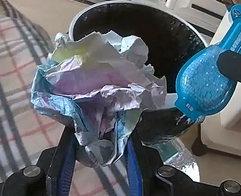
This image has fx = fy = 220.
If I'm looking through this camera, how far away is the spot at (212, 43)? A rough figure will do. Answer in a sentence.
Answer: The estimated depth of the spot at (212, 43) from the camera is 1049 millimetres.
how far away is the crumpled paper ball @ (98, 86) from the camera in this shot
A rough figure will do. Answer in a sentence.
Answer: The distance from the camera to the crumpled paper ball @ (98, 86) is 104 millimetres.
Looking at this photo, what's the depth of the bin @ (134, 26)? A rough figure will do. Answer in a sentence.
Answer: The depth of the bin @ (134, 26) is 364 millimetres.
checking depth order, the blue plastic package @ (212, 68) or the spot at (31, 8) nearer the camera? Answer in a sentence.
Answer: Checking the blue plastic package @ (212, 68) against the spot at (31, 8), the one with less depth is the blue plastic package @ (212, 68).
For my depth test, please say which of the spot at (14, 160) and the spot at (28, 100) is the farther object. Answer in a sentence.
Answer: Measured from the camera, the farther of the spot at (14, 160) and the spot at (28, 100) is the spot at (28, 100).
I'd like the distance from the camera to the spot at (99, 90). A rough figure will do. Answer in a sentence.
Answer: The spot at (99, 90) appears at a camera distance of 101 millimetres.
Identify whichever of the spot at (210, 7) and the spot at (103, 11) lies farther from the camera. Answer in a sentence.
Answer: Checking the spot at (210, 7) against the spot at (103, 11), the farther from the camera turns out to be the spot at (210, 7).
